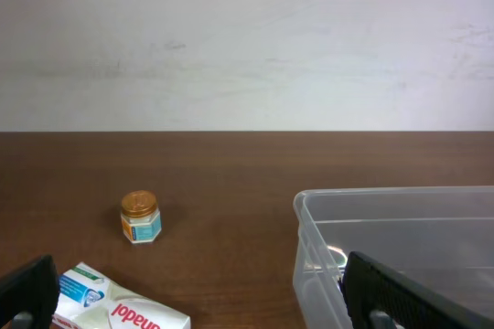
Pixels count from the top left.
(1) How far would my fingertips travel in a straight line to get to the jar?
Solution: about 239 millimetres
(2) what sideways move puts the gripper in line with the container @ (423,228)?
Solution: 217 millimetres to the right
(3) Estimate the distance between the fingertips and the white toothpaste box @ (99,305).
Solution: about 184 millimetres
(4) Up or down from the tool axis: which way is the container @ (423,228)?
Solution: down
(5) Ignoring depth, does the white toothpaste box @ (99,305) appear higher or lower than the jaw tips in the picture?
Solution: lower
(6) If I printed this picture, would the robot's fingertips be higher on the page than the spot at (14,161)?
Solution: no
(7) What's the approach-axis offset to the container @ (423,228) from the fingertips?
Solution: about 162 millimetres
